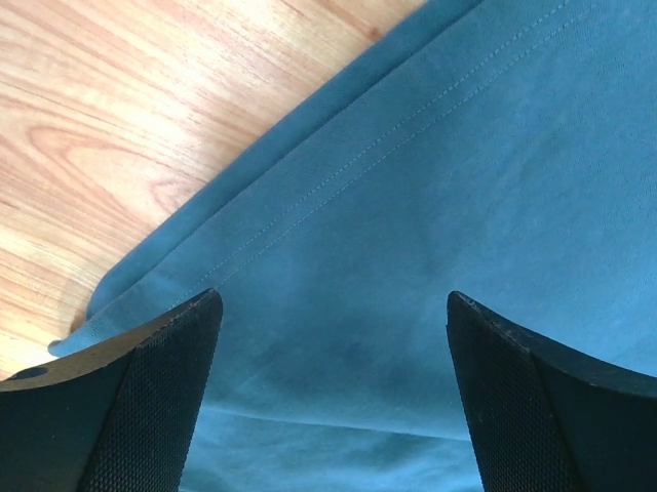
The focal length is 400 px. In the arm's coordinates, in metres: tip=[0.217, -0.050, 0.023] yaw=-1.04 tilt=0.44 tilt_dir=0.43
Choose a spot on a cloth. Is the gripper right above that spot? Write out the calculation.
Cloth: at (475, 159)
Where the gripper would land: (331, 284)
Gap right in the picture ≈ 0.052 m
Gap up in the picture ≈ 0.051 m
Picture right, in the arm's axes = (cos(yaw), sin(yaw)) = (cos(-1.04), sin(-1.04)) = (0.506, -0.862)
Picture up, in the arm's axes = (-sin(yaw), cos(yaw)) = (0.862, 0.506)
Move = gap right × picture right + gap up × picture up = 0.052 × (0.506, -0.862) + 0.051 × (0.862, 0.506) = (0.070, -0.019) m
New position = tip + move = (0.217, -0.050) + (0.070, -0.019) = (0.287, -0.069) m
Length of the move = √(0.070² + (-0.019)²) = 0.073 m
Lined up (within 0.02 m)? 0.073 ≥ 0.02, so no
